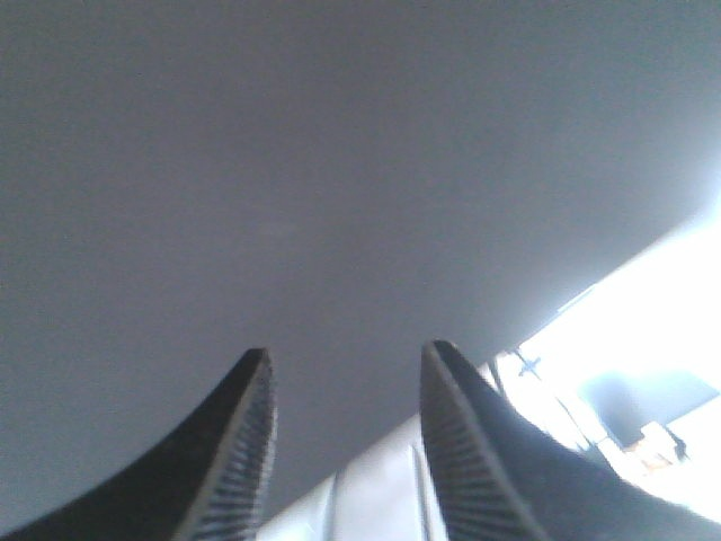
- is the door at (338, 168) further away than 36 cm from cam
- no
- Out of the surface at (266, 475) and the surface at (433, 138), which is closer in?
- the surface at (266, 475)
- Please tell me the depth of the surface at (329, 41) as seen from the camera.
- 23.9 cm
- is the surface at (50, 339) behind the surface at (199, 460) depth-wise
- yes
